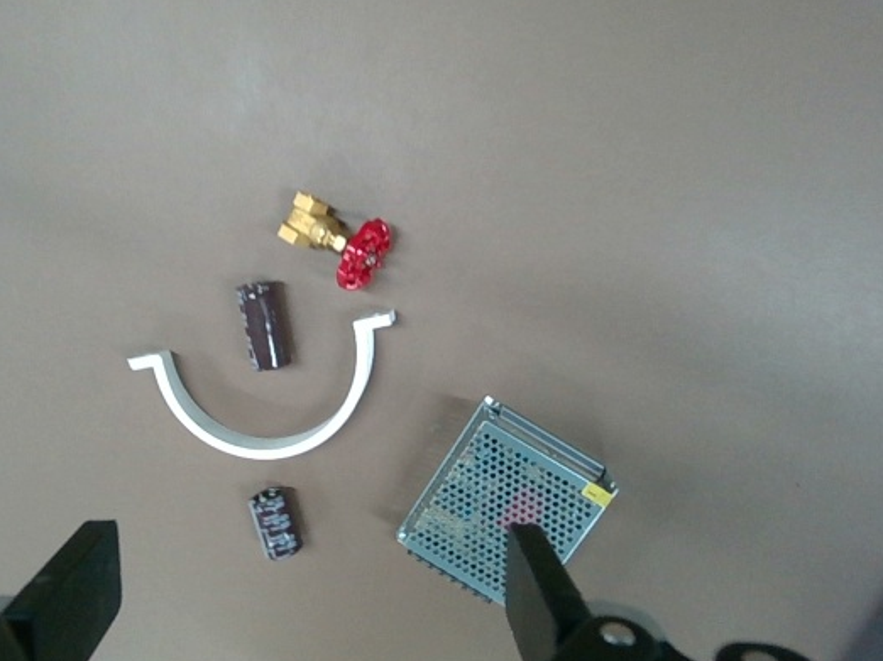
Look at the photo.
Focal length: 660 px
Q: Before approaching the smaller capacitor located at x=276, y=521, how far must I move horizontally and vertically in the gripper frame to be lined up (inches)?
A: Move the gripper 1.9 inches to the left and 4.8 inches down.
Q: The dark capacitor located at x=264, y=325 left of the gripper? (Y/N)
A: Y.
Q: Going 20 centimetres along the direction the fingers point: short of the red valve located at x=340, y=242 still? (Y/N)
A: Y.
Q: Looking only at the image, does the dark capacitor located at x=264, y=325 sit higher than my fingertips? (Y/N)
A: Y.
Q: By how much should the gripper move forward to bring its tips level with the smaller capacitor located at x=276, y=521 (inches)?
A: 12.3 inches along the approach axis.
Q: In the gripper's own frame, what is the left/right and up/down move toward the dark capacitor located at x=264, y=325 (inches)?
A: In the gripper frame, pointing the fingers straight at the dark capacitor located at x=264, y=325 calls for a shift of 2.1 inches to the left and 1.0 inches up.
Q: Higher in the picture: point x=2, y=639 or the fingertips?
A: In the picture, the fingertips appear higher than point x=2, y=639.
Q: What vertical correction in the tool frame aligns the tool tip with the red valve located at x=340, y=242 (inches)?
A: The up/down offset of the red valve located at x=340, y=242 from the tool axis, in the tool frame, is 3.3 inches up.
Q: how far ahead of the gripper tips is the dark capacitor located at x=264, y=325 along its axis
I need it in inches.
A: Something like 11.8 inches.
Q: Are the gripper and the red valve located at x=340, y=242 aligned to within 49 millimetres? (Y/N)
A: N.
